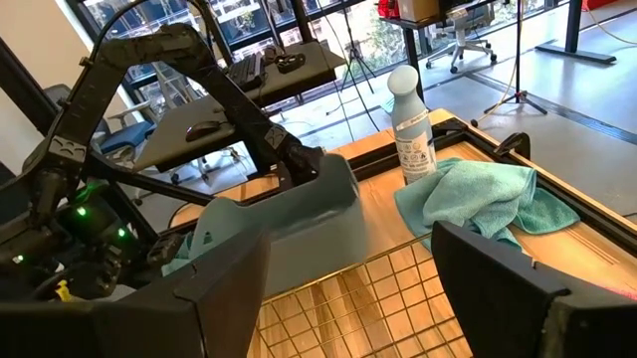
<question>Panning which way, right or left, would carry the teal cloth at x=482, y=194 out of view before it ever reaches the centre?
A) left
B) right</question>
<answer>A</answer>
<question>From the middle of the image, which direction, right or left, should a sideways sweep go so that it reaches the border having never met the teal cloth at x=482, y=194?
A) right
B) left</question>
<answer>B</answer>
